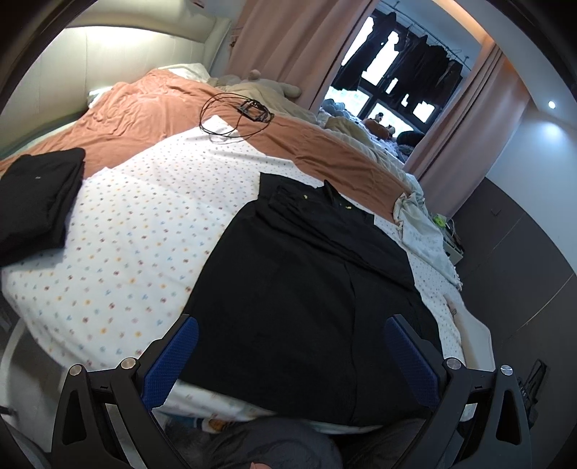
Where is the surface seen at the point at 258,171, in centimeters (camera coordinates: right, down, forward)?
(-10.5, -25.7, 69.1)

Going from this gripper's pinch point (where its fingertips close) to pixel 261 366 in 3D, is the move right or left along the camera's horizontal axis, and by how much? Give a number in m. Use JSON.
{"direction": "left", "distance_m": 0.036}

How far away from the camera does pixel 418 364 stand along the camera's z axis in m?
0.070

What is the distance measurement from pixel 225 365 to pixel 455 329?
72.2 cm

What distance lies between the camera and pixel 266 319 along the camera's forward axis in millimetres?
306

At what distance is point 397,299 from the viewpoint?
504 mm

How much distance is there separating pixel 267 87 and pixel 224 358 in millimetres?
1347

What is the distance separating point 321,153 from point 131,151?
0.743 m

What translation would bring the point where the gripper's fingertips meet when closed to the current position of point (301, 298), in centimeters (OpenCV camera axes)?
(1.9, 4.6, 23.6)

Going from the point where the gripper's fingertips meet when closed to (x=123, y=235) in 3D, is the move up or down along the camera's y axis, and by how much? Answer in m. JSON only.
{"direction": "up", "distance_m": 0.058}

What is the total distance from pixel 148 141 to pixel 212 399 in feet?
2.282

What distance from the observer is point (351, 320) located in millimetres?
380

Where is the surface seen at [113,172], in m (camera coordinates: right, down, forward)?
(-0.405, -0.178, 0.366)

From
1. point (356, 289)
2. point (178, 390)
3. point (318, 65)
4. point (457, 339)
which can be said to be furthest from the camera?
point (318, 65)

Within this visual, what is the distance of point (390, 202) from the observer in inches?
40.90

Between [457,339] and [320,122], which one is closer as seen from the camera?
[457,339]

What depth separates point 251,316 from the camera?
11.74 inches

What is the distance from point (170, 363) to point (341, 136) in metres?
1.122

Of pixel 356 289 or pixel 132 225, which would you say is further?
pixel 356 289

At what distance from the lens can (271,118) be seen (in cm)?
84.8

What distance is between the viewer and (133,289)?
9.52 inches

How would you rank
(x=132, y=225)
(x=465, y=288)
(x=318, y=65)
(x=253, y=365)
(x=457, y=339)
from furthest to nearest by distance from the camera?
(x=465, y=288) > (x=318, y=65) > (x=457, y=339) > (x=132, y=225) > (x=253, y=365)

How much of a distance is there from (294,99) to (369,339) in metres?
1.675

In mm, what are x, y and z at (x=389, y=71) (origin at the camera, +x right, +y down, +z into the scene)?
(1094, -1968, 1655)

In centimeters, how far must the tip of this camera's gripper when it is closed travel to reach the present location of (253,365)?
16.5

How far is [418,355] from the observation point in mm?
71

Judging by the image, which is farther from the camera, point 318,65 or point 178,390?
point 318,65
